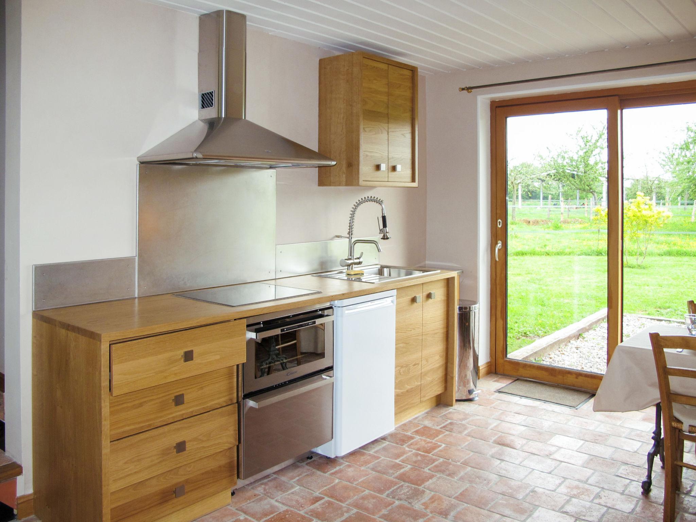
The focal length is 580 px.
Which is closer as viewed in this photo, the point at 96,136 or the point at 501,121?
the point at 96,136

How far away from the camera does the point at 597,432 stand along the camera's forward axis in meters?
3.50

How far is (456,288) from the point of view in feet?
13.0

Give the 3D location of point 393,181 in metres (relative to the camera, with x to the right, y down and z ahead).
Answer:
(0.31, -0.54, 3.94)

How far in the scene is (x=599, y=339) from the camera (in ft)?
14.0

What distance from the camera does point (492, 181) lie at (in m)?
4.64

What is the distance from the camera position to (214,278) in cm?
320

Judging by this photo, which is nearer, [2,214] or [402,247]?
[2,214]

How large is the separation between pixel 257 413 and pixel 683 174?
125 inches

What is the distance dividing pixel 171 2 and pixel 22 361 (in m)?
1.82

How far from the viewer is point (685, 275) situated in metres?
3.92

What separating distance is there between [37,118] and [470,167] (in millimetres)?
3099

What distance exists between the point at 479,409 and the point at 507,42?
241cm

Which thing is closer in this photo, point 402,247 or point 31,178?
point 31,178

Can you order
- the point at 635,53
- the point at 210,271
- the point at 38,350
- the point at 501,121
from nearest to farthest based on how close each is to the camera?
the point at 38,350
the point at 210,271
the point at 635,53
the point at 501,121

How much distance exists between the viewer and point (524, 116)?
4496 millimetres

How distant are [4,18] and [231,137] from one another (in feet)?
4.01

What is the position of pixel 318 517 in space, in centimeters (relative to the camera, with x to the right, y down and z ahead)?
(-13, 113, 255)

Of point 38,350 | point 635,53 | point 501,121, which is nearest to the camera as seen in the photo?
point 38,350

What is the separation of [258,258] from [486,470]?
5.66ft

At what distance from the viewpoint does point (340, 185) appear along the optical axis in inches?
147

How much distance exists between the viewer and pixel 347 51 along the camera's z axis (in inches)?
153

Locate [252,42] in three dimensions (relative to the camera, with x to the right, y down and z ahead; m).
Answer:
(-0.55, -1.26, 3.34)
